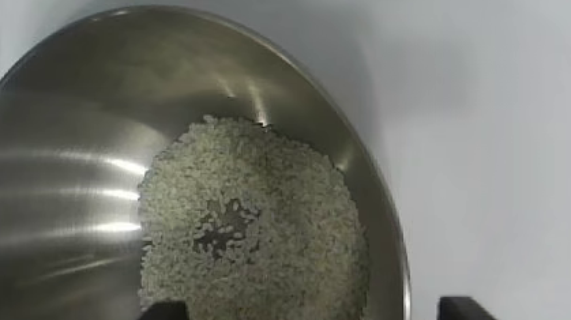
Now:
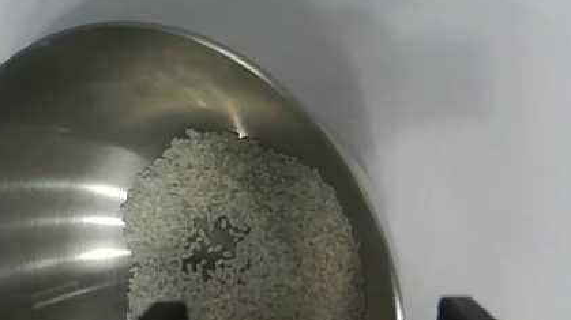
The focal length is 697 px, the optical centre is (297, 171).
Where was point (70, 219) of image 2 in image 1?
[90, 191]
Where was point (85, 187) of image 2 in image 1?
[106, 160]
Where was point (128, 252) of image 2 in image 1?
[143, 229]
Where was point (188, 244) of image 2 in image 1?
[201, 224]
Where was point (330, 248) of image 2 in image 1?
[337, 231]
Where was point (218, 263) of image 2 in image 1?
[229, 243]
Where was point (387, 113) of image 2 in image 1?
[397, 105]
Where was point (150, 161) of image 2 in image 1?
[168, 143]
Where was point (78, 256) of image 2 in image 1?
[95, 228]
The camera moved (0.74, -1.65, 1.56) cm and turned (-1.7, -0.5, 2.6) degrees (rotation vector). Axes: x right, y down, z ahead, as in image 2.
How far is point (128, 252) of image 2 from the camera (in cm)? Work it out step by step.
In image 1: (143, 229)
Lens distortion: small
Without the rotation = (143, 229) rotated by (1.7, 0.5, -2.6) degrees = (152, 215)
Shift in y = 215 − 252 = -37 px
Pixels from centre = 215 − 171 = 44 px
Depth = (focal length × move down − pixels from centre × move ahead) ÷ shift = (697 × (-1.65) − 44 × 1.56) ÷ (-37) = (-1150.05 − 68.64) ÷ (-37) = -1218.69 ÷ (-37) = 32.9 cm
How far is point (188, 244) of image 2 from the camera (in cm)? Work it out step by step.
In image 1: (201, 224)
Lens distortion: small
Without the rotation = (201, 224) rotated by (1.7, 0.5, -2.6) degrees = (209, 207)
Shift in y = 207 − 244 = -37 px
Pixels from centre = 207 − 171 = 36 px
Depth = (focal length × move down − pixels from centre × move ahead) ÷ shift = (697 × (-1.65) − 36 × 1.56) ÷ (-37) = (-1150.05 − 56.16) ÷ (-37) = -1206.21 ÷ (-37) = 32.6 cm
